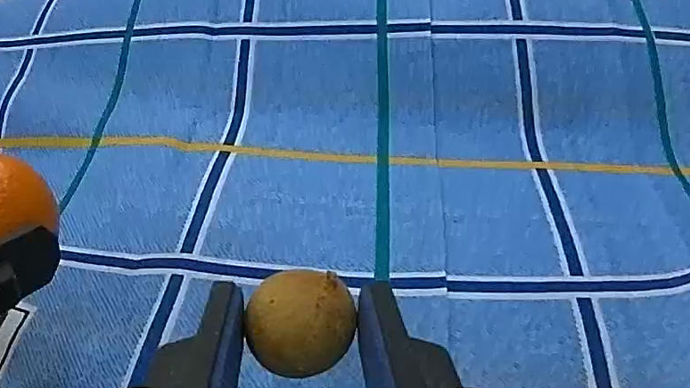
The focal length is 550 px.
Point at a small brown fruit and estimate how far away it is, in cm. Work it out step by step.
Location: (300, 322)
Endpoints: (300, 269), (300, 378)
Size in the image = 378 - 269 = 109 px
Real size: about 2.4 cm
Depth = focal length * real size / size in the image = 550 * 2.4 / 109 = 12.1 cm
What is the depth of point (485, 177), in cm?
24.2
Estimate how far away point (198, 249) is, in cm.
22.0
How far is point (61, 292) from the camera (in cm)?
20.9
